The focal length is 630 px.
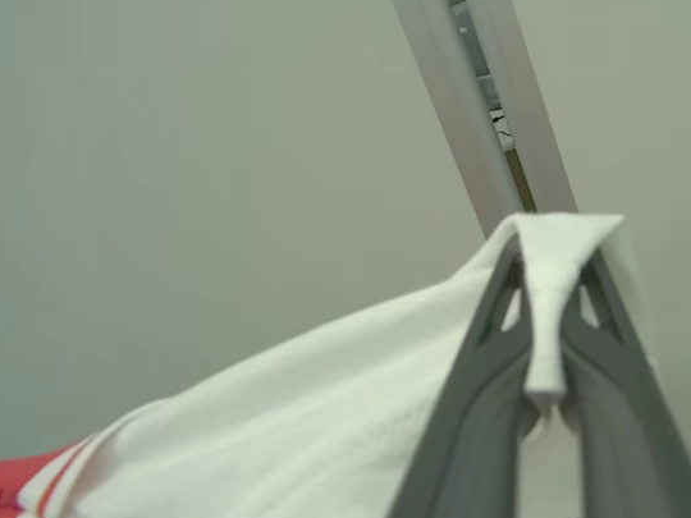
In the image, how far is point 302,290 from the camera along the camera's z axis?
1.956ft

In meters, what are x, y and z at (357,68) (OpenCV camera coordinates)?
(0.008, -0.146, 0.490)

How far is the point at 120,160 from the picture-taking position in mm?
593

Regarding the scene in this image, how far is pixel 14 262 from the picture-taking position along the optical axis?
677mm

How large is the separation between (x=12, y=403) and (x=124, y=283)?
216 millimetres

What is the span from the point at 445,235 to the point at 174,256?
0.246m

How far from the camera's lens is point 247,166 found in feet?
1.832

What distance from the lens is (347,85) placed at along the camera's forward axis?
0.498m

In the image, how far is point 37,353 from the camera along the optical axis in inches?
28.42

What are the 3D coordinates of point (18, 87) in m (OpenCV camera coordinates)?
(-0.263, -0.143, 0.592)

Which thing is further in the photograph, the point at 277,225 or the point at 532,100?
the point at 277,225

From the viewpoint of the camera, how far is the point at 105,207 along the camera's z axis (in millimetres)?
620

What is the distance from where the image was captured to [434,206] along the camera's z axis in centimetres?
52.0

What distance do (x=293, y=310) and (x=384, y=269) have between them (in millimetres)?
97

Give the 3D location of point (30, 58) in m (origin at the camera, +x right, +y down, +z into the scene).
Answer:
(-0.249, -0.164, 0.576)

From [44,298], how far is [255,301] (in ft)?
0.684

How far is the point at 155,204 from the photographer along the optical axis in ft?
1.977

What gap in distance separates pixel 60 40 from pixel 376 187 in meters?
0.275

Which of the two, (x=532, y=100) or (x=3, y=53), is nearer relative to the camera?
(x=532, y=100)

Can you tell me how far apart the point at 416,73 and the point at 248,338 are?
298 mm

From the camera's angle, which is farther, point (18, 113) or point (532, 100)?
point (18, 113)
